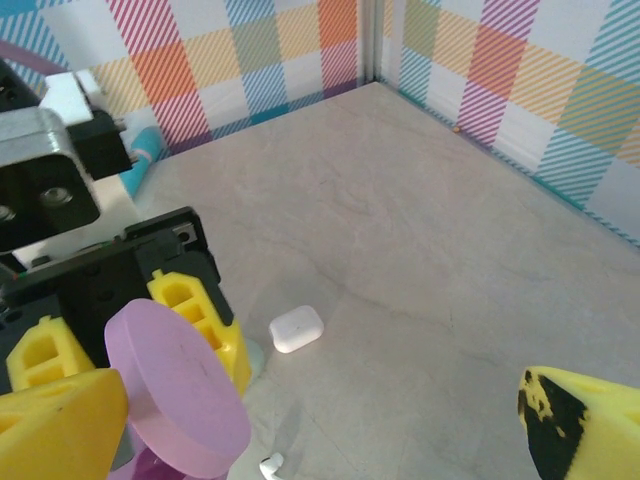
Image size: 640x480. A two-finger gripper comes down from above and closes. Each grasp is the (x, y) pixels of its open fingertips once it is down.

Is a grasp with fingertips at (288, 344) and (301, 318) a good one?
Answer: No

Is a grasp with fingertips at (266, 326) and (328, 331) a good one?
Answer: Yes

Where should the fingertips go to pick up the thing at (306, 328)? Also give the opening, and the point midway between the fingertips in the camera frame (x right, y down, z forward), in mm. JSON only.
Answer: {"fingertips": [[283, 307], [309, 359]], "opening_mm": 75, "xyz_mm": [-22, 105, 452]}

